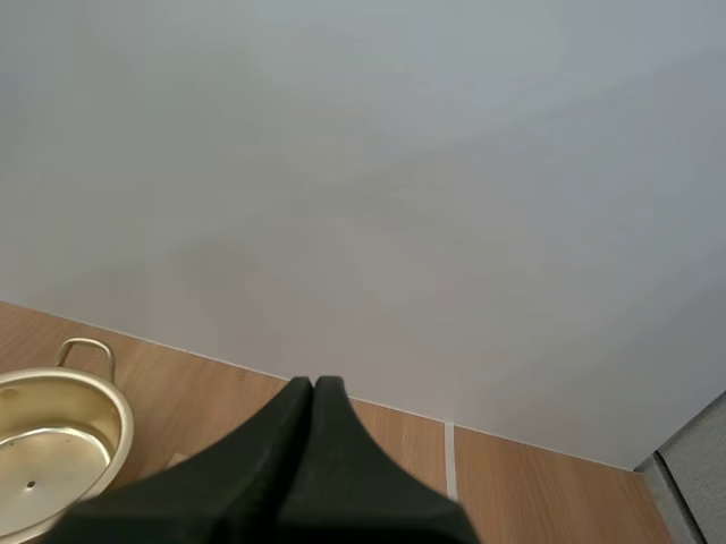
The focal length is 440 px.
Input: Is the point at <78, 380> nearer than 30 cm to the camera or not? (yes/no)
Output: No.
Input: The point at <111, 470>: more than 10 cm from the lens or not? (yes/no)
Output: Yes.
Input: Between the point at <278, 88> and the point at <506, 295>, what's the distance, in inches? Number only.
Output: 11.4
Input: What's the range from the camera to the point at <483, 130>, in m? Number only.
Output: 0.359
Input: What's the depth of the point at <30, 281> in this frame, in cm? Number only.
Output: 52.9
